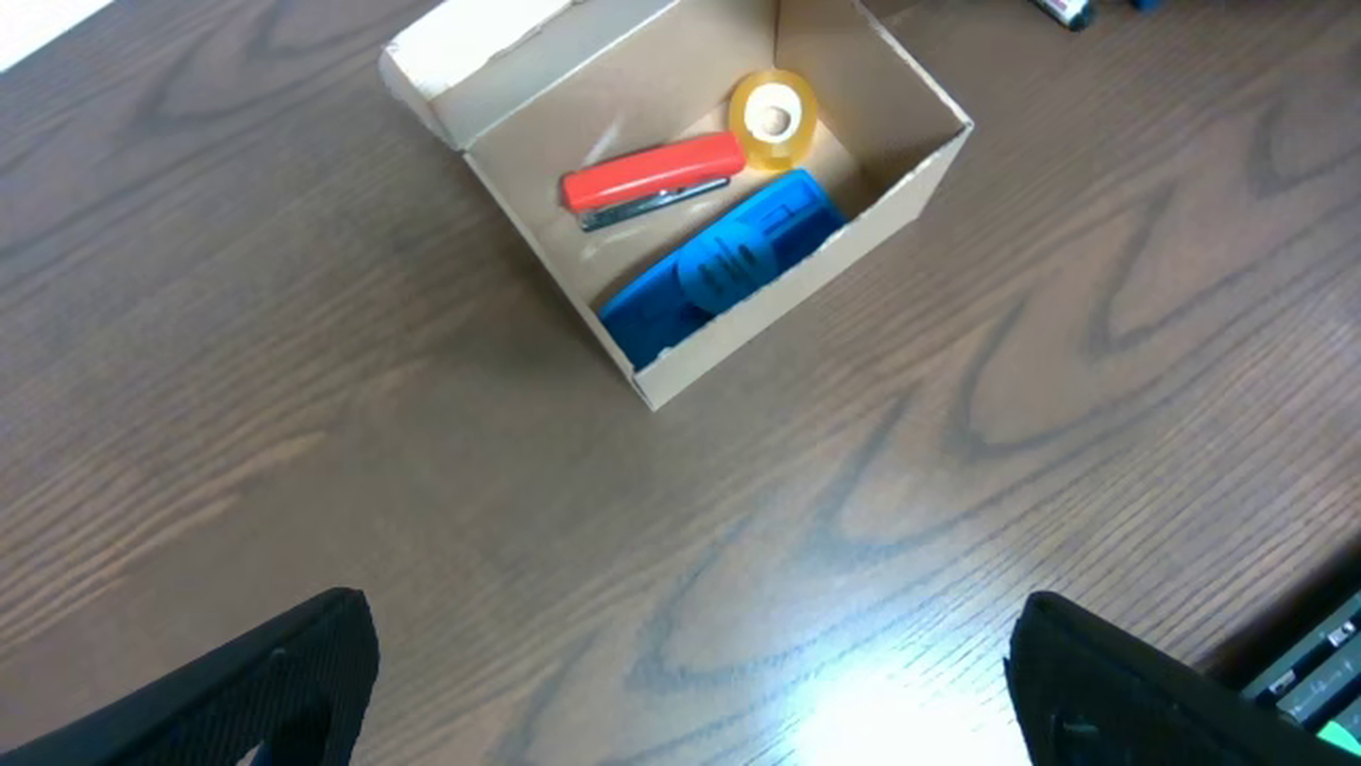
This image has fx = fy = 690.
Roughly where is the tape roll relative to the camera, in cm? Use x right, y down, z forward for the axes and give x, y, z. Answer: (5.1, -16.0, 40.1)
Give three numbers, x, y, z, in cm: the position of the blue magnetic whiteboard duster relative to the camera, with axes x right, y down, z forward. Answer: (5.0, -8.6, 37.6)
